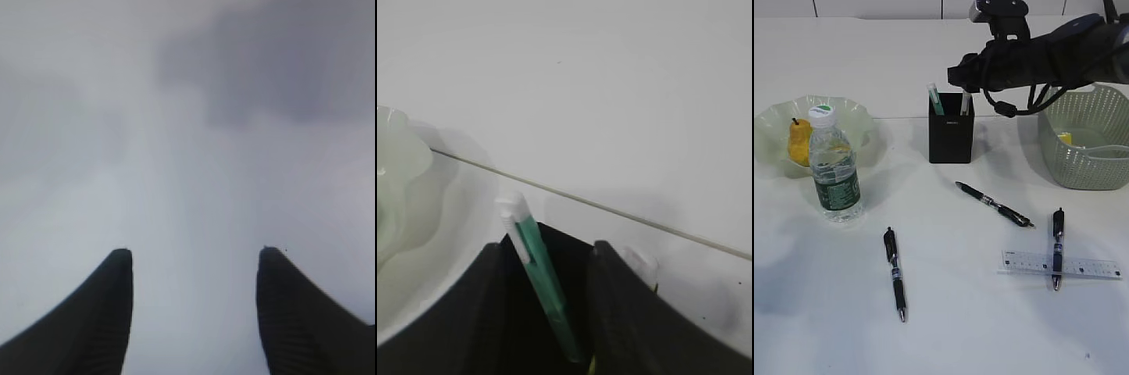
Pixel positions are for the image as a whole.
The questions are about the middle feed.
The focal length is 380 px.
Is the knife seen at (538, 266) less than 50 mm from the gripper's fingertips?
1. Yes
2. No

2.

